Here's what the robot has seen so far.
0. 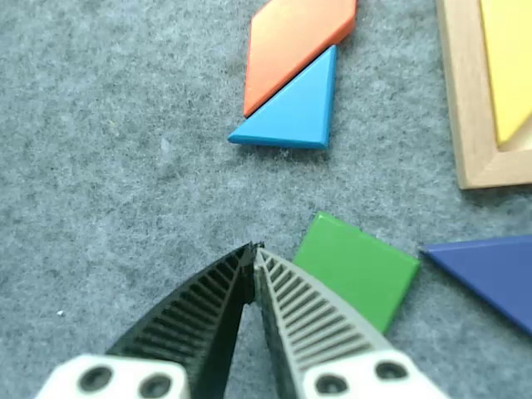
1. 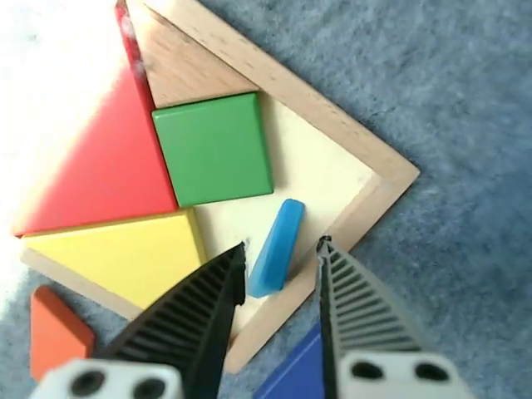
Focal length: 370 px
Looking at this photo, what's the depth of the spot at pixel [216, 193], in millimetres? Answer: 135
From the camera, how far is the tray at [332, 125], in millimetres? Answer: 124
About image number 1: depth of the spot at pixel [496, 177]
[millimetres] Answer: 138
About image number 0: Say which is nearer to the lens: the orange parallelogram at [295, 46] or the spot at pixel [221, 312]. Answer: spot at pixel [221, 312]
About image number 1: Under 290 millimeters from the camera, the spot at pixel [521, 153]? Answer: yes
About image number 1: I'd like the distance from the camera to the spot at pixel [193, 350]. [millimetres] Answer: 86
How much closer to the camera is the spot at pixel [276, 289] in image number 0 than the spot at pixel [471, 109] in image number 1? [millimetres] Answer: 23
